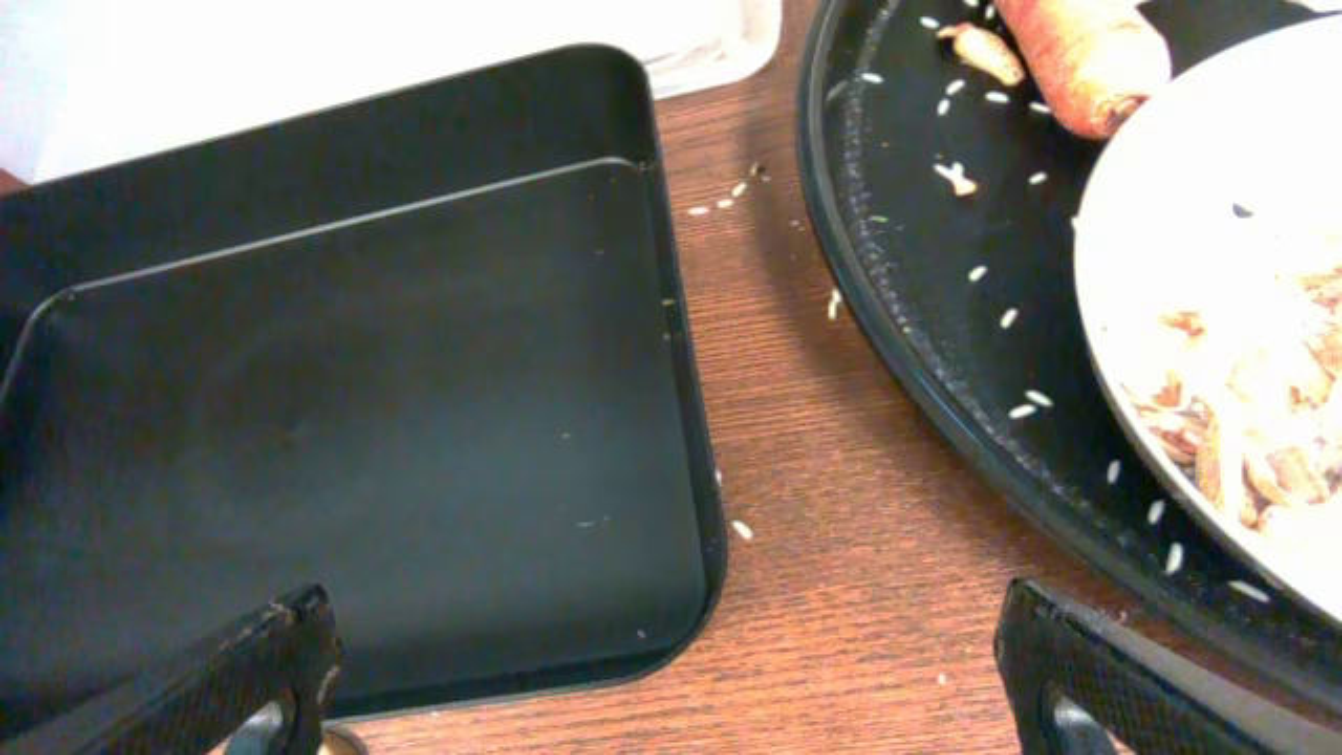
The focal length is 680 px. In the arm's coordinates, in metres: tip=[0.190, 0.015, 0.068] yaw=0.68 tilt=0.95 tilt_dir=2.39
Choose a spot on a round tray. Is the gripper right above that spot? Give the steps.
Round tray: at (946, 315)
Going straight down, the gripper lands at: (730, 667)
Offset right in the picture ≈ 0.065 m
Offset up in the picture ≈ 0.089 m
Picture right, in the arm's axes = (cos(yaw), sin(yaw)) = (cos(0.68), sin(0.68)) = (0.778, 0.629)
Picture up, in the arm's axes = (-sin(yaw), cos(yaw)) = (-0.629, 0.778)
Move = offset right × picture right + offset up × picture up = 0.065 × (0.778, 0.629) + 0.089 × (-0.629, 0.778) = (-0.005, 0.110) m
New position = tip + move = (0.190, 0.015) + (-0.005, 0.110) = (0.185, 0.125) m
Length of the move = √((-0.005)² + 0.110²) = 0.110 m
Lined up (within 0.02 m)? 0.110 ≥ 0.02, so no
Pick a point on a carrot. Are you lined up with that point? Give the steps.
Carrot: at (1080, 61)
Going straight down, the gripper lands at: (730, 667)
Offset right in the picture ≈ 0.109 m
Offset up in the picture ≈ 0.155 m
Picture right, in the arm's axes = (cos(yaw), sin(yaw)) = (cos(0.68), sin(0.68)) = (0.778, 0.629)
Picture up, in the arm's axes = (-sin(yaw), cos(yaw)) = (-0.629, 0.778)
Move = offset right × picture right + offset up × picture up = 0.109 × (0.778, 0.629) + 0.155 × (-0.629, 0.778) = (-0.013, 0.189) m
New position = tip + move = (0.190, 0.015) + (-0.013, 0.189) = (0.177, 0.204) m
Length of the move = √((-0.013)² + 0.189²) = 0.189 m
Lined up (within 0.02 m)? 0.189 ≥ 0.02, so no
